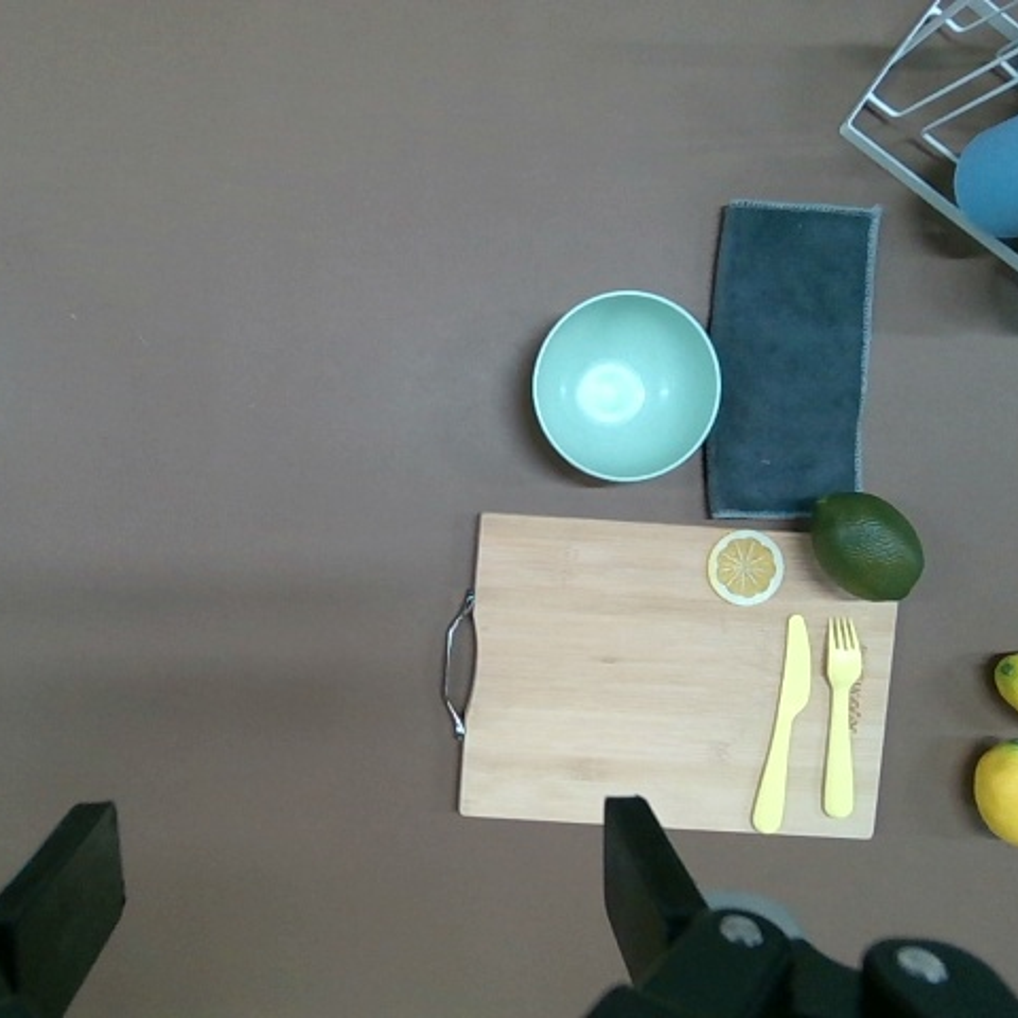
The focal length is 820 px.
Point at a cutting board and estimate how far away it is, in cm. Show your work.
Position in the image: (622, 679)
Endpoints: (476, 663), (887, 687)
Apparent span = √((887 - 476)² + (687 - 663)²) = 412 px
Real span ≈ 31.9 cm
Distance from the camera = focal length × real span / apparent span = 820 × 31.9 / 412 = 63.5 cm
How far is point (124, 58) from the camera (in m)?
0.60
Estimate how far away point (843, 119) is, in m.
0.61
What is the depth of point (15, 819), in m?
0.64
